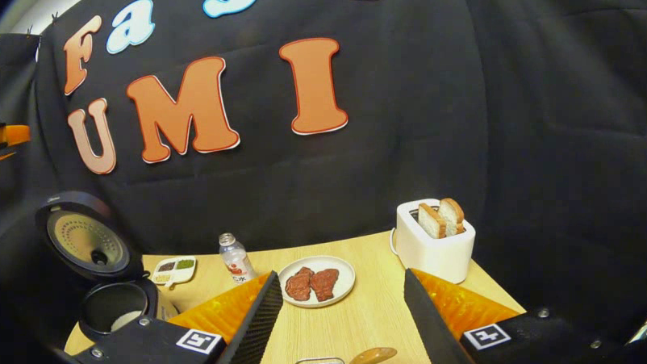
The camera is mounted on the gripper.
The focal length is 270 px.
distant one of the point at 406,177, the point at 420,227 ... the point at 406,177
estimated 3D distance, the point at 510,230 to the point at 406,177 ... 17 in
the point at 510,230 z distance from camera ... 27 in
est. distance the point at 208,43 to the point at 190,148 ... 14 in
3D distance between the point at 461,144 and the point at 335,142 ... 17 in
